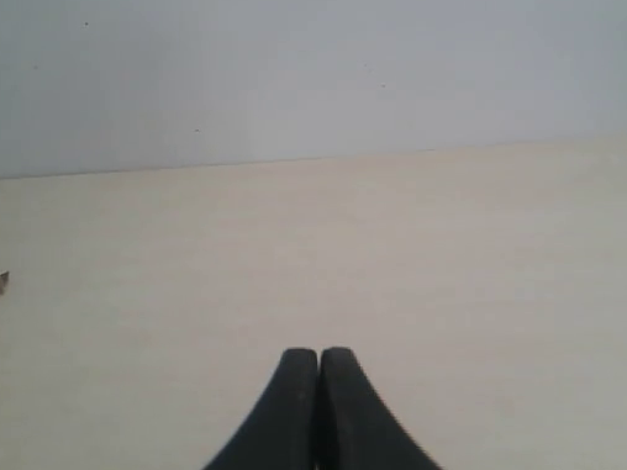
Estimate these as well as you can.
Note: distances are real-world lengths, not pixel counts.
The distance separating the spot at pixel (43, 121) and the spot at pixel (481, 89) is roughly 19.3 in.
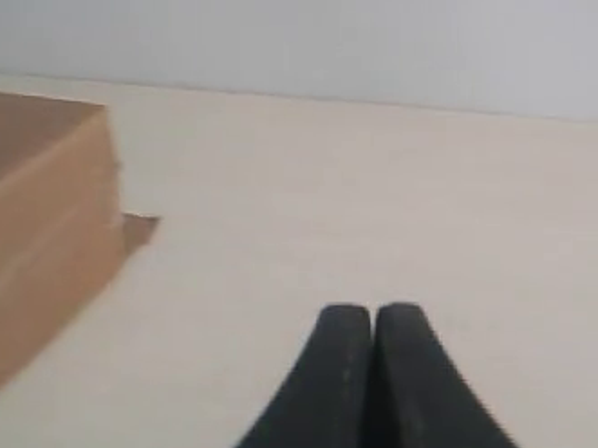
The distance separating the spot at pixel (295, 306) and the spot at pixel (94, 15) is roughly 15.3 in.
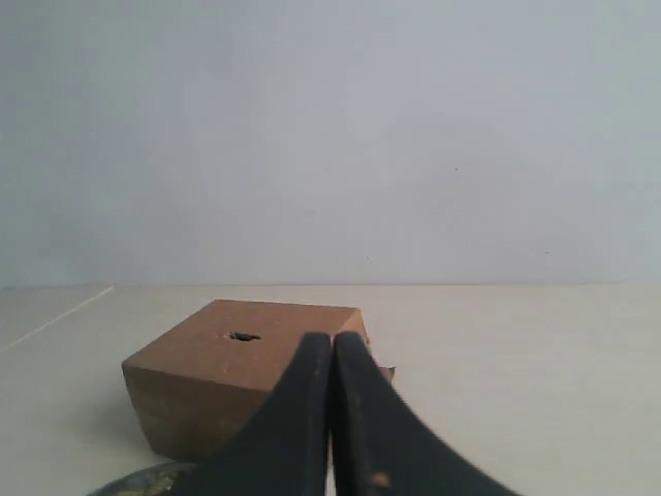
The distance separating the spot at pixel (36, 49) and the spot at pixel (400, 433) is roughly 42.2 in.
